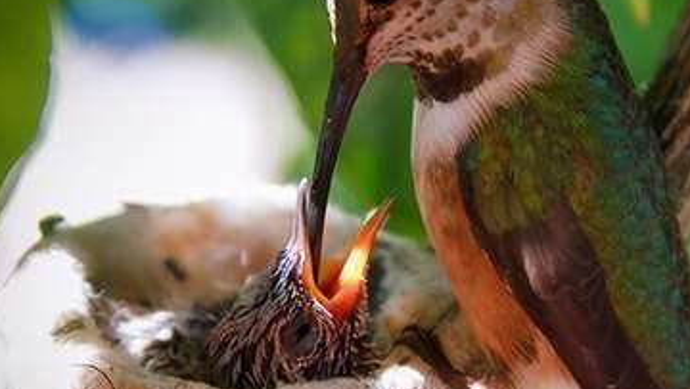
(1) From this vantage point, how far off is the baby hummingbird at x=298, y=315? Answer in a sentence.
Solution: The distance between the lens and the baby hummingbird at x=298, y=315 is 16.7 centimetres.
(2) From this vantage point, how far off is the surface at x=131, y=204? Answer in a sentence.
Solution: The distance between the lens and the surface at x=131, y=204 is 17.8 centimetres.
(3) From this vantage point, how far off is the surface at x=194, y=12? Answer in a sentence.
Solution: The distance between the lens and the surface at x=194, y=12 is 16.8 centimetres.
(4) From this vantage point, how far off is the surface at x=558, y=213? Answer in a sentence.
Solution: The distance between the lens and the surface at x=558, y=213 is 14.7 centimetres.
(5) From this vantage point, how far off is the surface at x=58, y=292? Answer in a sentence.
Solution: The distance between the lens and the surface at x=58, y=292 is 16.1 centimetres.
